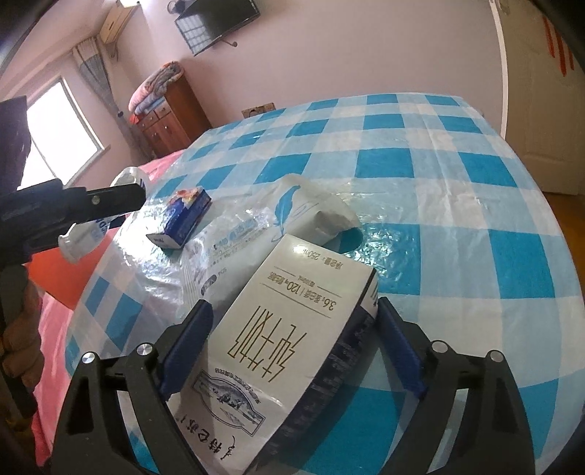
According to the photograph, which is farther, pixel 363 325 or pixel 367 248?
pixel 367 248

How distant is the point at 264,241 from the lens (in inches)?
5.94

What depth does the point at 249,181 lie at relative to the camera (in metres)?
0.256

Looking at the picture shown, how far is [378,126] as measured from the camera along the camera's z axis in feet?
0.841

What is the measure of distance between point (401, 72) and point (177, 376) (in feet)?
4.780

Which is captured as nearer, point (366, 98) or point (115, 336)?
point (115, 336)

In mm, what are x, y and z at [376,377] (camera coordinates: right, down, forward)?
(42, 70, 95)

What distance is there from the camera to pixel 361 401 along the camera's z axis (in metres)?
0.090

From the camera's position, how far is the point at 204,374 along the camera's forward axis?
8.6 cm

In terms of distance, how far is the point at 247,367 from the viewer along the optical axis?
0.086 m

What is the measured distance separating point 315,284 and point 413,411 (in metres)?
0.086

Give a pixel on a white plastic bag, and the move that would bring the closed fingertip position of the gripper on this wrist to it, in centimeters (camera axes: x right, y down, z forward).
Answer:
(256,234), offset (-2.8, -4.2, 2.9)

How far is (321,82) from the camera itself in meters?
1.188

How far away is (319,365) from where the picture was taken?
0.265ft

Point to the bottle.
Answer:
[82, 238]

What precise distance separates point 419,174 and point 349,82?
1.331 m

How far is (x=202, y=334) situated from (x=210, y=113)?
2282 mm

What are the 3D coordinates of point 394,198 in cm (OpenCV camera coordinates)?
(8.1, -3.5, 16.8)
